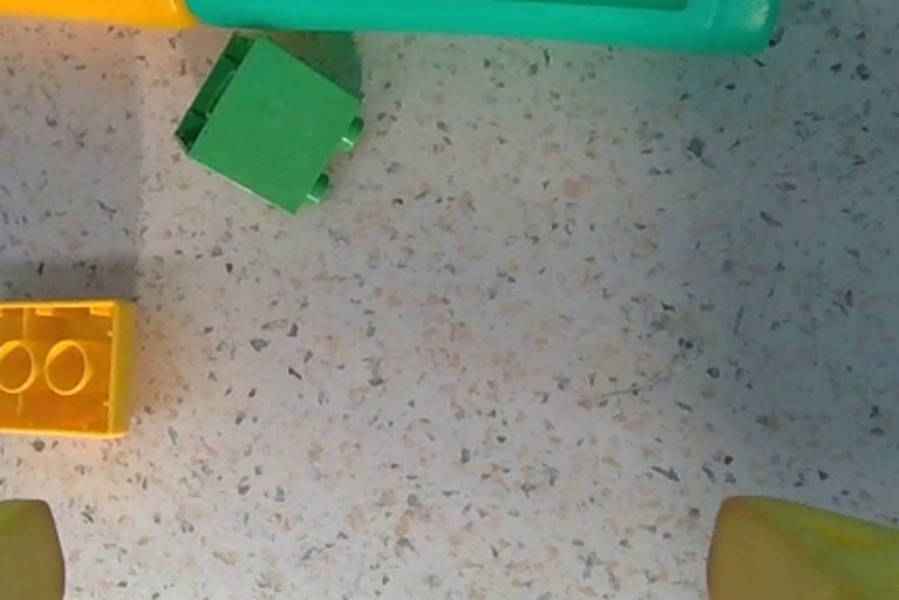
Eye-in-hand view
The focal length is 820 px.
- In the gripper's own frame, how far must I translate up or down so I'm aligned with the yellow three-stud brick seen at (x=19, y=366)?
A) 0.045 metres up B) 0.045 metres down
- B)
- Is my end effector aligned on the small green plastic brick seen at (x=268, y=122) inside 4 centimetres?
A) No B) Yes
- B)
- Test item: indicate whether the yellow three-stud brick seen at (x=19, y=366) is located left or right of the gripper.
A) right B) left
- B)
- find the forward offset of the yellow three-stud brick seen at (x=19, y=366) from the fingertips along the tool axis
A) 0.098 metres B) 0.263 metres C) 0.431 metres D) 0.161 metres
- A)
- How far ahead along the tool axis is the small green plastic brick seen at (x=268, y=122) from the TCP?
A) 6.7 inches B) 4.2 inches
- B)
